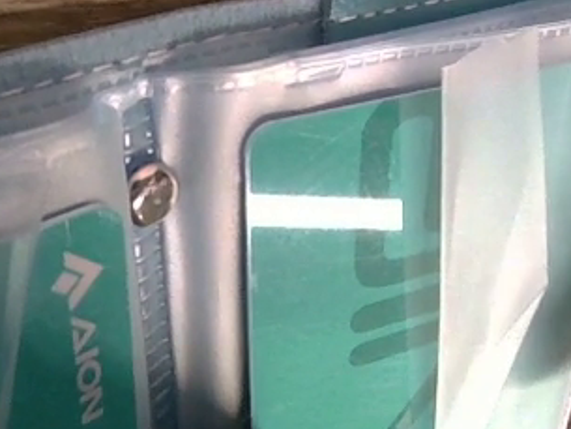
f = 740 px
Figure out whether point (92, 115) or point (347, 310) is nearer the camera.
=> point (92, 115)
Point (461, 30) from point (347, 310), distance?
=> 3.5 cm
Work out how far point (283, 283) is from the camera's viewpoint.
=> 8.3 cm
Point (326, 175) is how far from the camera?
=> 8.0 cm
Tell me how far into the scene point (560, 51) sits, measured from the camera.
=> 8.9 cm
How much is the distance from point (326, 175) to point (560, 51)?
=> 3.3 cm
